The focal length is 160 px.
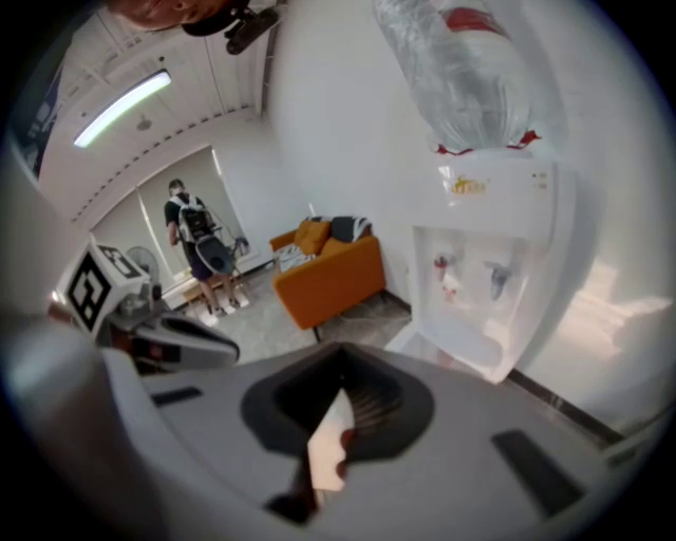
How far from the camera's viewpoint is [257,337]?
49.96 inches

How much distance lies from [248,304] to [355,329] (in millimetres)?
1555

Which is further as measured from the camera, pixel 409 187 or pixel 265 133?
pixel 265 133

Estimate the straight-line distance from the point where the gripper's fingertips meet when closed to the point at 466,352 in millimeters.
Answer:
394

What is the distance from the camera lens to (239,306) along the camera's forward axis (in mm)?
1915

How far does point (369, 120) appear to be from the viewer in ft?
1.95

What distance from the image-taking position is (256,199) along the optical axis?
2549 millimetres

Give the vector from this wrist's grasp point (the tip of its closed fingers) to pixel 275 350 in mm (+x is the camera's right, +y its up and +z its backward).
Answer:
(-489, -586, -974)

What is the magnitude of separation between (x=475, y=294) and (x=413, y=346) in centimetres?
28.5

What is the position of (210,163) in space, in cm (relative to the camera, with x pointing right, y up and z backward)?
(-236.6, 188.2, -212.2)

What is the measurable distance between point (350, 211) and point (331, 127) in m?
0.61

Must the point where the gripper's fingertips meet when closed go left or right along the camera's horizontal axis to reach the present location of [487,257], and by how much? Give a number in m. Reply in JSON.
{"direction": "right", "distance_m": 0.273}

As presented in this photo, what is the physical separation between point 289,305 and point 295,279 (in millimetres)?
167

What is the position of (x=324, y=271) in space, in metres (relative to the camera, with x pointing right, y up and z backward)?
(-0.088, -0.026, -0.891)

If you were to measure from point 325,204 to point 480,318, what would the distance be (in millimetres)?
1508

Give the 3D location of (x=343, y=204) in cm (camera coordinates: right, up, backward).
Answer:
(2.6, 48.1, -118.9)

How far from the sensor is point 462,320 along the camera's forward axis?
1.067ft

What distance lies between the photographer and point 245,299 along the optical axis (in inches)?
81.02

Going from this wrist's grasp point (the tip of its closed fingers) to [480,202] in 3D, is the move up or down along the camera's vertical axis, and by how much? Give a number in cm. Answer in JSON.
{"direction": "up", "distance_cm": 14.6}

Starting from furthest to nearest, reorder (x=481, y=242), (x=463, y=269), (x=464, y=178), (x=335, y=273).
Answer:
(x=335, y=273)
(x=463, y=269)
(x=481, y=242)
(x=464, y=178)

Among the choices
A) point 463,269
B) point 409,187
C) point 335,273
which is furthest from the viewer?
point 335,273

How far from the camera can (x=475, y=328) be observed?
0.29 m

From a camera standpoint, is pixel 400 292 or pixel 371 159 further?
pixel 400 292

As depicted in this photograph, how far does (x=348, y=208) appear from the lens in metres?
1.16

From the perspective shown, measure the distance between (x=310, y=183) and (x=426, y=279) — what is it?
1710mm

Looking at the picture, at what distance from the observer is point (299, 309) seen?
0.91 meters

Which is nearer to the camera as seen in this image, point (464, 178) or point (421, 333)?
point (464, 178)
